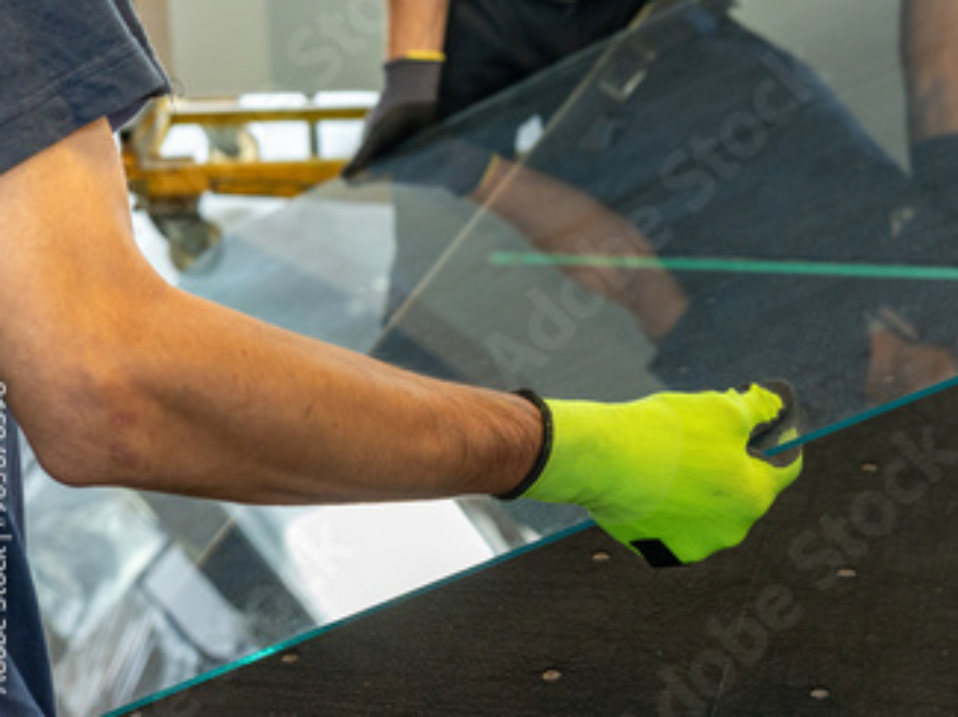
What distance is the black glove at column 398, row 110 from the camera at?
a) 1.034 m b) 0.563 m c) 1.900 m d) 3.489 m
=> d
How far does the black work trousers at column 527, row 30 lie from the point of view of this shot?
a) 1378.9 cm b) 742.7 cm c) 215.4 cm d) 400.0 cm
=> d
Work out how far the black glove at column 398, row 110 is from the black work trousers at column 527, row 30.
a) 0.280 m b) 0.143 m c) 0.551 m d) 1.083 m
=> c
